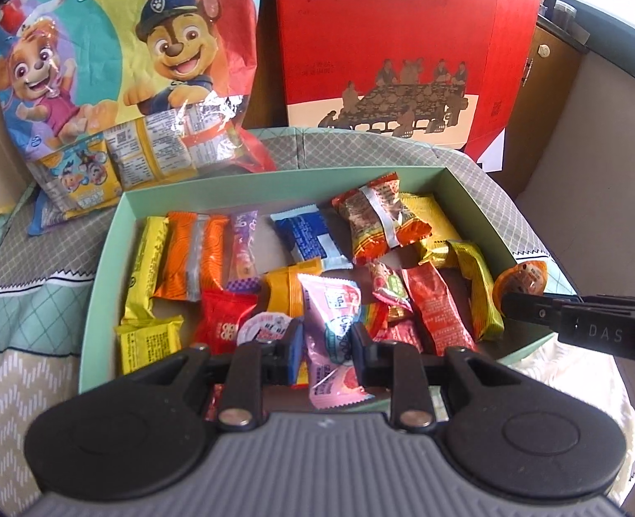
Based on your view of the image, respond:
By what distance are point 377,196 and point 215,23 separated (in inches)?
11.38

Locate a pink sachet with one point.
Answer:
(330, 314)

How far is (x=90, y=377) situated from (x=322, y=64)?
0.45 m

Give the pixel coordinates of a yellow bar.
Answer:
[145,265]

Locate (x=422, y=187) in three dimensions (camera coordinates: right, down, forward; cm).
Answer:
(13.1, -8.9, 36.5)

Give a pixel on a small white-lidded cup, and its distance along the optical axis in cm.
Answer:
(265, 328), 22.8 cm

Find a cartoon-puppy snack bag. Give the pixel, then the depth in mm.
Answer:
(114, 83), 259 mm

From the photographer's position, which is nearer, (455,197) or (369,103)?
(455,197)

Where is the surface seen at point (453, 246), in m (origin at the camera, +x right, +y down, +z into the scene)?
(0.141, -0.013, 0.299)

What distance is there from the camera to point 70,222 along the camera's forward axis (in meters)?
0.32

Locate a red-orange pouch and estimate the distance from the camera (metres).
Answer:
(375, 219), 0.290 metres

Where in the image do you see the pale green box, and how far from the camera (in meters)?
(255, 186), 0.319 meters

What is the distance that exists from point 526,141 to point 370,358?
124.9cm

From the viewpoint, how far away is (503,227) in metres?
0.37

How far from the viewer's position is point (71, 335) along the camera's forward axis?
225mm

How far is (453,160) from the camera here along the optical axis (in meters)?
0.47

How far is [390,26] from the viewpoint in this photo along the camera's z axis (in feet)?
1.10

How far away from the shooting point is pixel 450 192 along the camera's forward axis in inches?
13.70

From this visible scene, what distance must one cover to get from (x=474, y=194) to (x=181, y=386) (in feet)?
1.47

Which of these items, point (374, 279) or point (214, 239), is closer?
point (374, 279)

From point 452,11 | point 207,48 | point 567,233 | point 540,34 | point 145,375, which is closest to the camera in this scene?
point 145,375

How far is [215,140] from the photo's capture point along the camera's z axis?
1.164 ft

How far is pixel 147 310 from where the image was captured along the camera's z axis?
0.24 meters
